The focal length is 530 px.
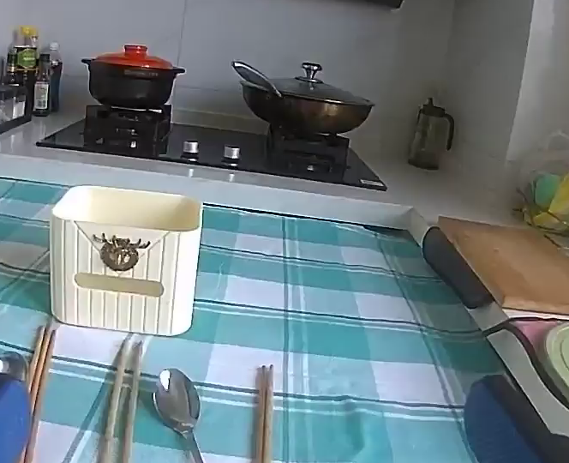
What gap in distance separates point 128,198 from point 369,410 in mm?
371

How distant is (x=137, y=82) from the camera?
1.13 m

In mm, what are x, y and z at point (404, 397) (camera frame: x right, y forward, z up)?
(126, 521, -172)

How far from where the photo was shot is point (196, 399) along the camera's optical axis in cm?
45.5

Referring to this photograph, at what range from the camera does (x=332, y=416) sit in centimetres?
47.8

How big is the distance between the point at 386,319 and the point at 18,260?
0.50m

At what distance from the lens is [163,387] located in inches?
17.48

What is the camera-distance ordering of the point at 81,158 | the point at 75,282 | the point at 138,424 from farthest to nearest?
the point at 81,158 → the point at 75,282 → the point at 138,424

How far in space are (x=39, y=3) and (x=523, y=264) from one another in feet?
4.69

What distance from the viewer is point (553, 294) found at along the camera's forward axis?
0.64 meters

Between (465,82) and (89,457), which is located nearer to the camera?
(89,457)

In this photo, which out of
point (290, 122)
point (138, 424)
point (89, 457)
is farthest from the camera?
point (290, 122)

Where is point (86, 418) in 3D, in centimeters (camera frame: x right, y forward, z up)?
(-16.7, 41.0, -16.2)

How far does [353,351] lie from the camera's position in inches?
23.38

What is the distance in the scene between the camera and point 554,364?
47.0cm

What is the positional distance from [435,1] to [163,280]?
1.29 m

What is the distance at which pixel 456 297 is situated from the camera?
782mm

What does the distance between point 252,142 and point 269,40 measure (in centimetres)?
34.0

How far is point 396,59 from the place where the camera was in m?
1.47

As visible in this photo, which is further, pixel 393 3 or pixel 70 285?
pixel 393 3

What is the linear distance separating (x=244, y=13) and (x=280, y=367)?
1.15m

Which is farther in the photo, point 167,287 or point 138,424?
point 167,287

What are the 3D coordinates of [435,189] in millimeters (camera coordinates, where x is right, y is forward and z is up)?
(354, 1193, 97)
